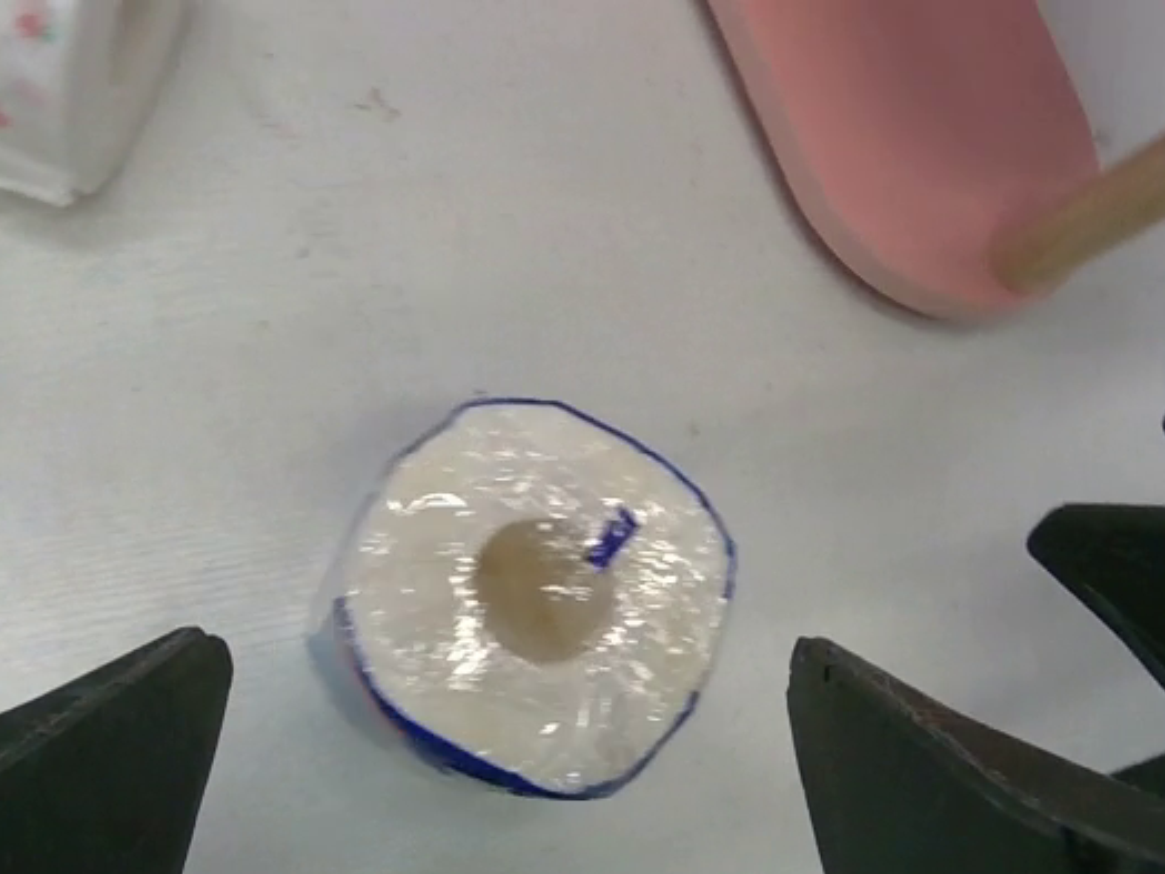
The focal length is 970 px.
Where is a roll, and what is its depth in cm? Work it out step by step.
Pixel: (532, 590)
Edges: (363, 514), (701, 683)
Span in the image = √((701 − 363)² + (683 − 514)²) = 378 px
True span ≈ 10.1 cm
Depth = focal length × true span / span in the image = 970 × 10.1 / 378 = 25.9 cm
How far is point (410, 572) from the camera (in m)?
0.245
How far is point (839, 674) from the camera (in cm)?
12.4
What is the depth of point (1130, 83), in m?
0.536
